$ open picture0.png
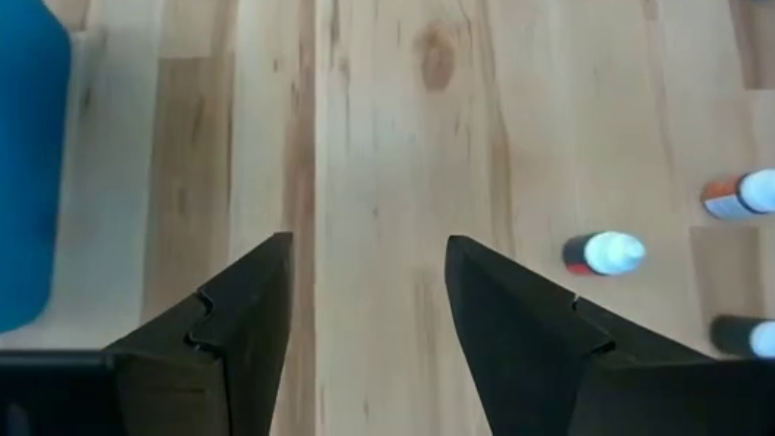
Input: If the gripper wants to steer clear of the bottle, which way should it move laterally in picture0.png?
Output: left
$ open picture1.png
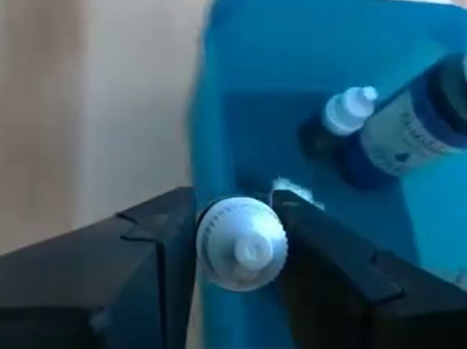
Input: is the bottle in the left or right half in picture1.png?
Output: right
